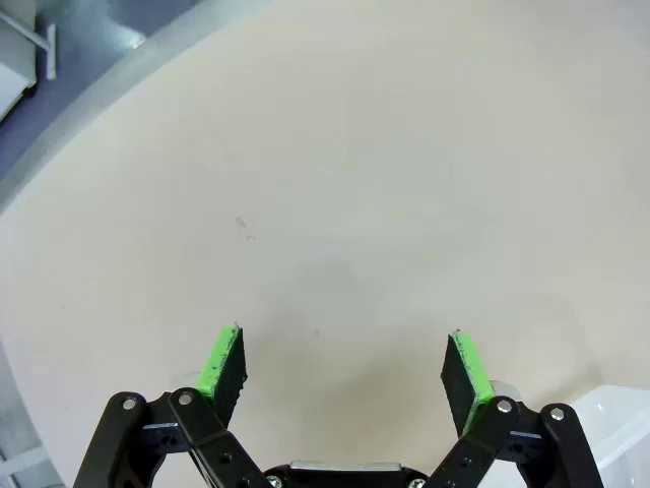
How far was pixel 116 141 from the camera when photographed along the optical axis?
283 millimetres

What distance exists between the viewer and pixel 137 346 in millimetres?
259

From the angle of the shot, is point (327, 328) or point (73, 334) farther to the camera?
point (73, 334)

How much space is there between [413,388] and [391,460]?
0.055 m

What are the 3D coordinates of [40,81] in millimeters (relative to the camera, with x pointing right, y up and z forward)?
(-1533, 899, 1398)

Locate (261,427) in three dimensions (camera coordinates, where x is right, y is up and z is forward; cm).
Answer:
(-4.5, -12.7, 23.9)

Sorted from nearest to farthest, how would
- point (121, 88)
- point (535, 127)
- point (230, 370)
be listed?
1. point (230, 370)
2. point (535, 127)
3. point (121, 88)

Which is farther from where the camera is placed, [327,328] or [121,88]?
[121,88]

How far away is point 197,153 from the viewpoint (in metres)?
0.268

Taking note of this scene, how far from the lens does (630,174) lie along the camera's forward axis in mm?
215

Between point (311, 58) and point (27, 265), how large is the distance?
0.338 metres

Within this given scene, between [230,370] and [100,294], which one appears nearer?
[230,370]

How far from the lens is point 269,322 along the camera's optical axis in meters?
0.246

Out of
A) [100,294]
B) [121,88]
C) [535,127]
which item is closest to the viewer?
[535,127]

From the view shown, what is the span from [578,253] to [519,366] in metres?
0.090

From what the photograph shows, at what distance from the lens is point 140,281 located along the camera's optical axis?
0.264 meters

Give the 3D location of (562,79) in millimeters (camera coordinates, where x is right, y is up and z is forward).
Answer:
(190, 136, 230)

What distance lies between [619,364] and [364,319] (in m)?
0.202

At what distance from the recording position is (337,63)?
0.847ft

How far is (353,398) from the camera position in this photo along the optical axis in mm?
232

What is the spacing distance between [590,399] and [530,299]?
0.316 feet

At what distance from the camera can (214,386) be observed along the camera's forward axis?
0.104 metres

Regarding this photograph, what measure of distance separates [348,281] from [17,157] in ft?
6.588
